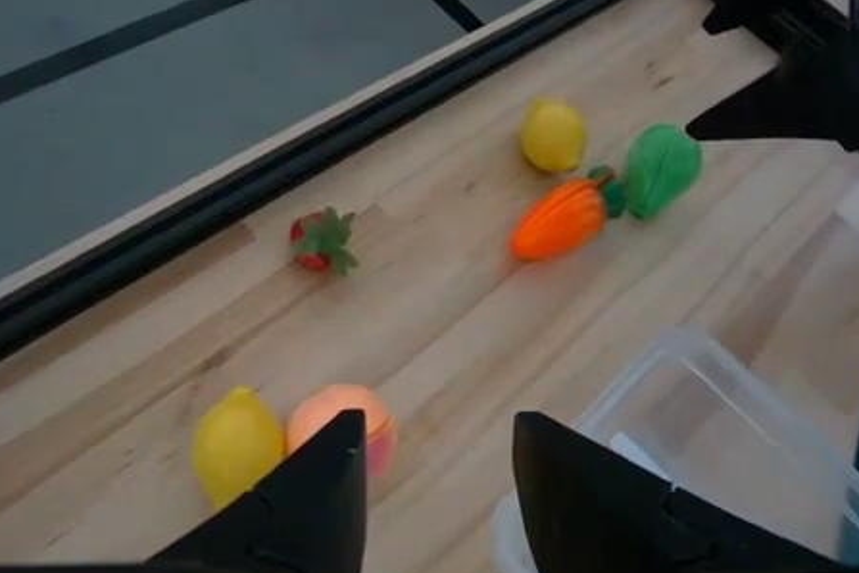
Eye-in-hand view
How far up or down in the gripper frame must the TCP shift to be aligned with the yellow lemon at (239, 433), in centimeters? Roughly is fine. down 8
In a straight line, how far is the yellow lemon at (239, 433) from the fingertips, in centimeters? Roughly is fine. 19
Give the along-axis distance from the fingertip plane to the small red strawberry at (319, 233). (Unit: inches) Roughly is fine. 10
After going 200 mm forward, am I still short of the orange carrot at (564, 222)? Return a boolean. true
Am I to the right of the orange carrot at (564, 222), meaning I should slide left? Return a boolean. false
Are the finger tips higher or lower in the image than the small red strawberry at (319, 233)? lower
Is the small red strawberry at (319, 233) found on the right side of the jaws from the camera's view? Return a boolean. false
